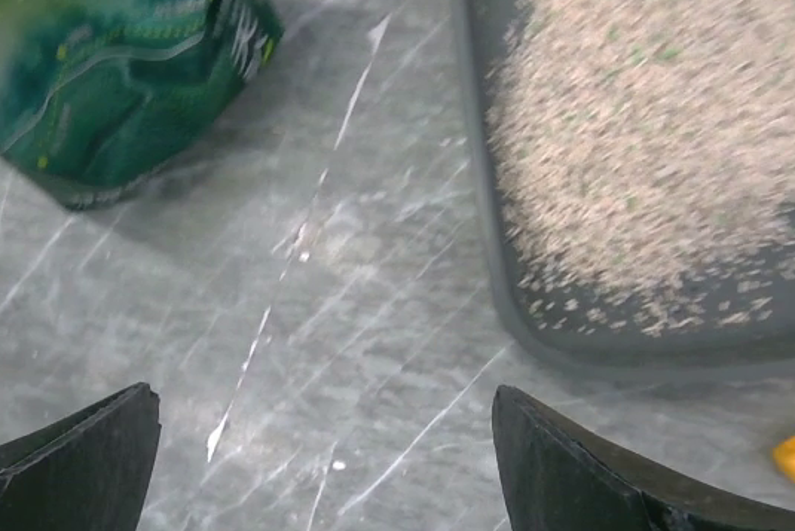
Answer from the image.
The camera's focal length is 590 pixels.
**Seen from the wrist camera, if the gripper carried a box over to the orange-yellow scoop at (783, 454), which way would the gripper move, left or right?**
right

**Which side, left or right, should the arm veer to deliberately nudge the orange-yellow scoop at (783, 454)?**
right

